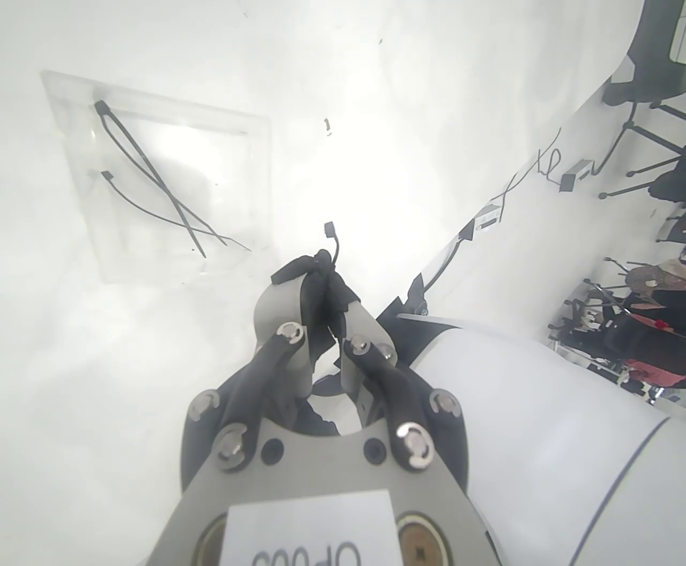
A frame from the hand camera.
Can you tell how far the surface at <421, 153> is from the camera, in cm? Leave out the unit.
24.9
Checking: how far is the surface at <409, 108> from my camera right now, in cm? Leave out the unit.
22.4
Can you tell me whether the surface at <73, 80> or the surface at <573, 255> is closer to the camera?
surface at <73, 80>
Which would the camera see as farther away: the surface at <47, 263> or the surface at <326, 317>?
surface at <47, 263>
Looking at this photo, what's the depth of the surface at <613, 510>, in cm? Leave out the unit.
17.5
